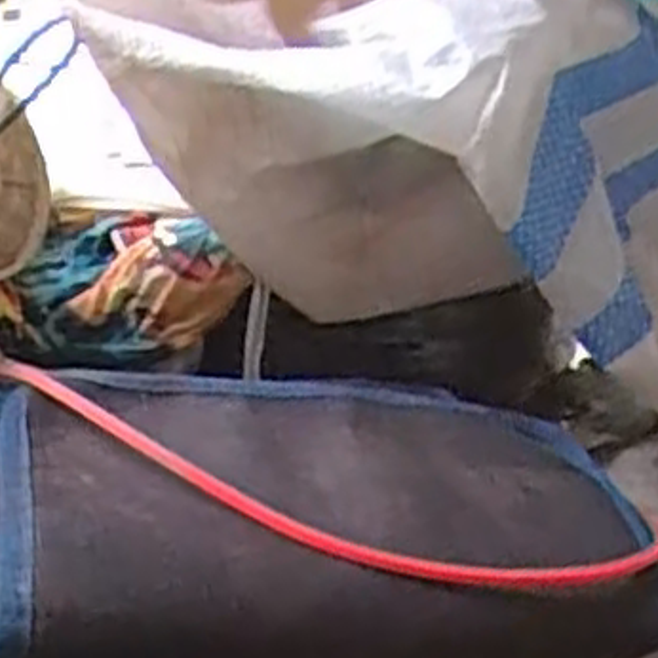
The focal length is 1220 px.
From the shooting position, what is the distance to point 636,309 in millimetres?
421

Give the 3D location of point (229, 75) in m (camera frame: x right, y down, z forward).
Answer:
(-0.034, -0.084, 0.411)

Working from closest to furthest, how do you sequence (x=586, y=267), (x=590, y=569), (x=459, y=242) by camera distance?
(x=590, y=569) < (x=586, y=267) < (x=459, y=242)

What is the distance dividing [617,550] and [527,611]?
0.135ft

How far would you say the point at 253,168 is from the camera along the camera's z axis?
459mm

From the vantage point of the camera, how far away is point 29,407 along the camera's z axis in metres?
0.379

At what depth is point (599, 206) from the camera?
41.3 cm

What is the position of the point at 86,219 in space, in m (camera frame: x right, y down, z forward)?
(-0.114, -0.051, 0.569)

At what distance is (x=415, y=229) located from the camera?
1.678 ft

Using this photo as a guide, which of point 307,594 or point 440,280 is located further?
point 440,280

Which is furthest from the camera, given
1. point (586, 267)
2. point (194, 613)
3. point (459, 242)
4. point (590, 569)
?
point (459, 242)

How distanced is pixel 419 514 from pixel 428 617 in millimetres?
36

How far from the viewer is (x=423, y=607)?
0.358m

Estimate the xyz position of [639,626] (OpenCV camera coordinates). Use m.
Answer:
(0.095, 0.092, 0.377)

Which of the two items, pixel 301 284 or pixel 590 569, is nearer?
pixel 590 569

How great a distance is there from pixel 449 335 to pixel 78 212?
18.2 cm

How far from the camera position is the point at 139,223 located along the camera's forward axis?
1.814ft

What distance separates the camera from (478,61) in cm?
37.5

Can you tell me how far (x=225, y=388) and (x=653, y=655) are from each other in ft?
0.554

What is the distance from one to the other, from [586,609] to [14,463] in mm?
179

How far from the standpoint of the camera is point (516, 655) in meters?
0.373

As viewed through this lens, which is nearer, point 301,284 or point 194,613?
point 194,613
